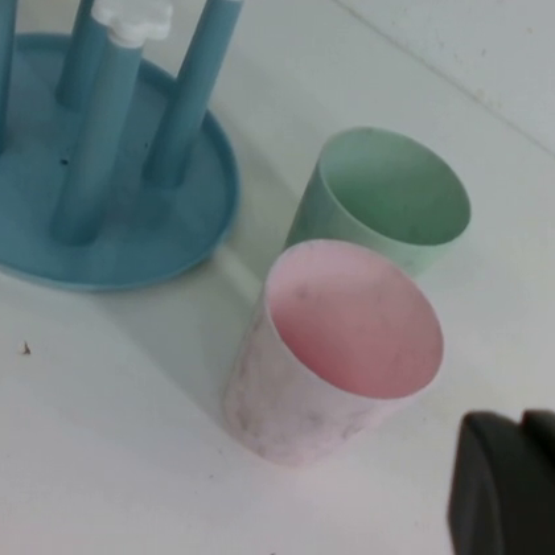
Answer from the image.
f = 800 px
**Question:** To crop the green cup at pixel column 382, row 194 out of the photo while keeping the pale pink cup at pixel column 345, row 337, which edge should you trim from: top or bottom?
**Answer:** Top.

**Question:** Say someone nudges the green cup at pixel column 382, row 194 straight away from the middle of the picture. Would it slide right or left?
**Answer:** Right.

